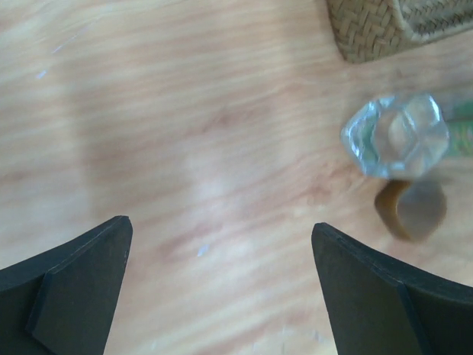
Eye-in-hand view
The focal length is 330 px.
What's the depth to the woven tray at (381, 27)? A rough figure will do.
Answer:
9 inches
What lateral offset separates the woven tray at (381, 27) from the gripper's fingertips? A rough figure will do.
Answer:
right 4 inches
